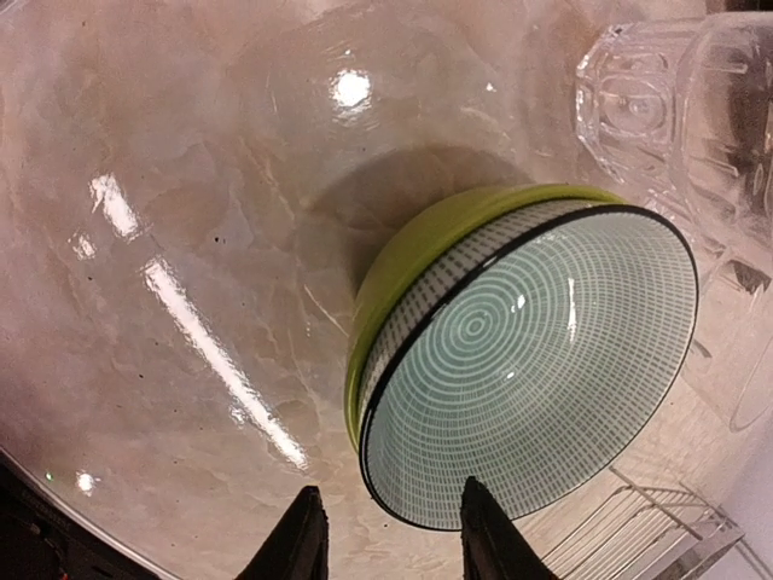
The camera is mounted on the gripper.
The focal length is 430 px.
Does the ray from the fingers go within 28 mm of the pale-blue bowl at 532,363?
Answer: no
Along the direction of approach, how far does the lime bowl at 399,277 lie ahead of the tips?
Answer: about 2.3 cm
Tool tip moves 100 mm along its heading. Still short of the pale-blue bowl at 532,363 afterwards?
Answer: no
